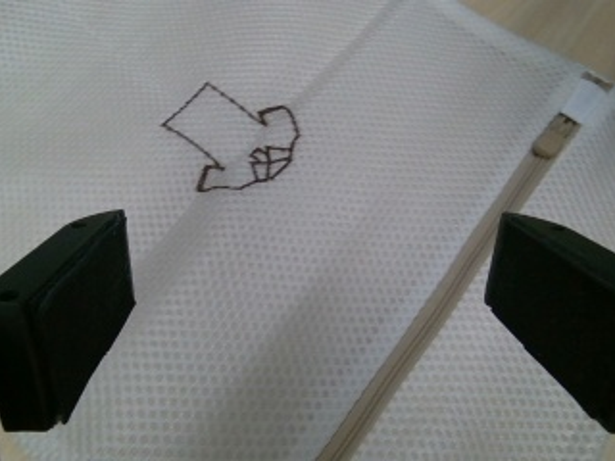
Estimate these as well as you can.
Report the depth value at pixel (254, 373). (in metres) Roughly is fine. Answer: ~0.17 m
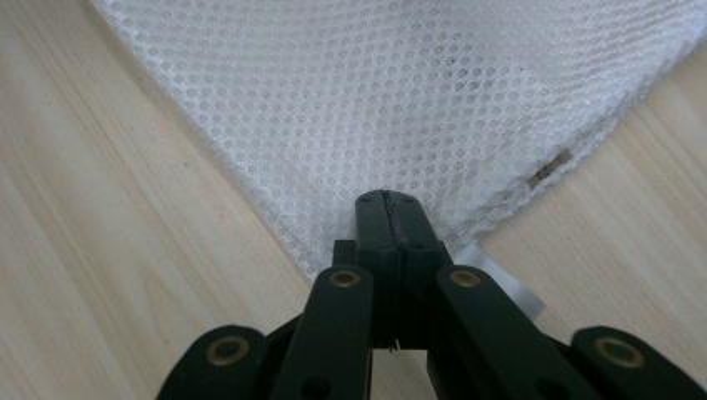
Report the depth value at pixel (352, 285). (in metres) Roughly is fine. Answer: ~0.06 m
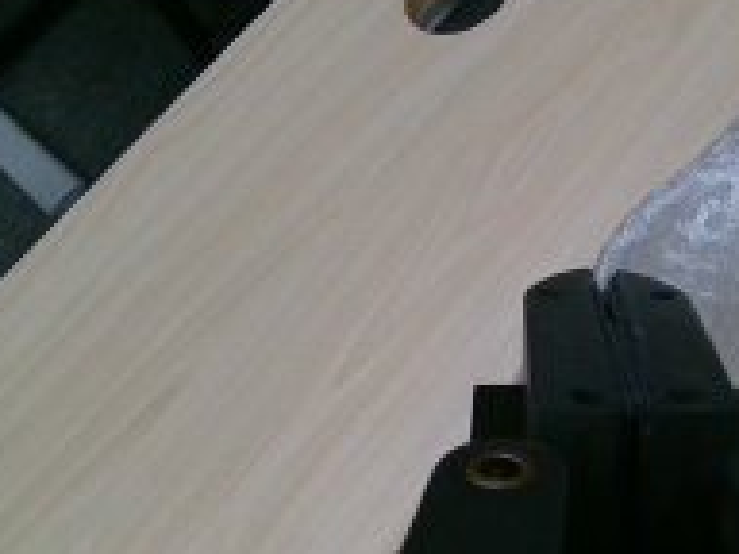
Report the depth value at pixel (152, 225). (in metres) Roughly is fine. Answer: ~0.38 m
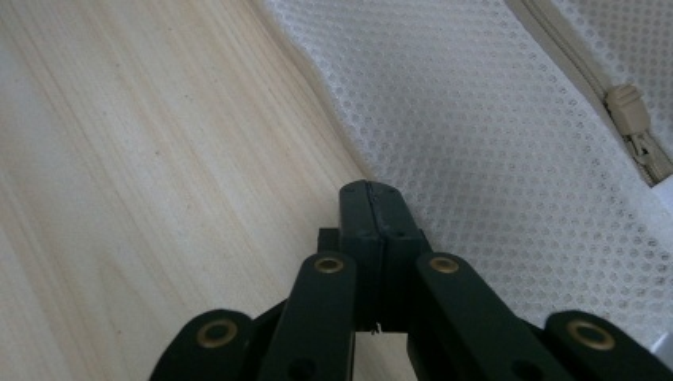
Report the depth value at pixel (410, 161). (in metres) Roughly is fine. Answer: ~0.11 m
